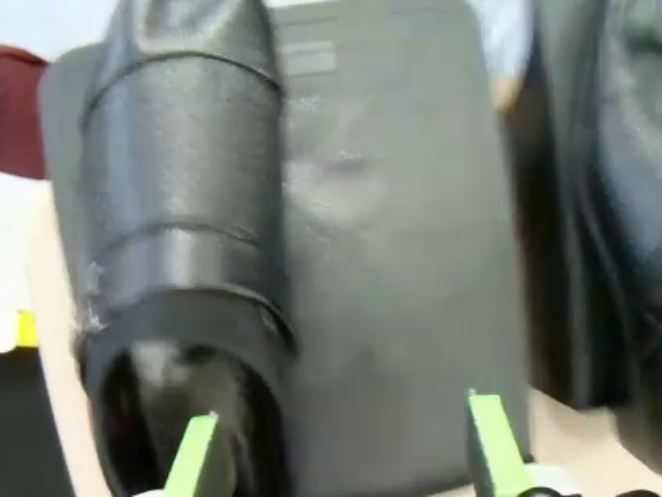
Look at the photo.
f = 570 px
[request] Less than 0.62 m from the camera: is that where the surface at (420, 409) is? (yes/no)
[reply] yes
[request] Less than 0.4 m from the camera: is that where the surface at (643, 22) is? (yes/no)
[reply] yes
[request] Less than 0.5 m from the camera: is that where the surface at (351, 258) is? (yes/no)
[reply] yes
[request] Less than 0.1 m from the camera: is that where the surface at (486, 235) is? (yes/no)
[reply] no
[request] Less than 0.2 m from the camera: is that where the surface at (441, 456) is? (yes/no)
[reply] no
